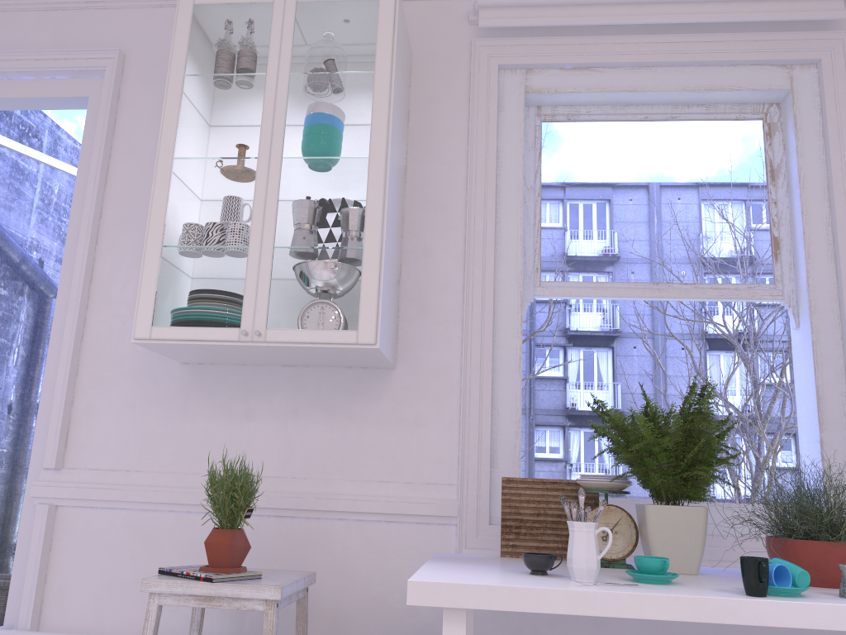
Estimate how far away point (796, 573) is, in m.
1.560
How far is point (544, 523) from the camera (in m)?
2.212
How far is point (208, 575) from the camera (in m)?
2.139
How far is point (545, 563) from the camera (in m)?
1.743
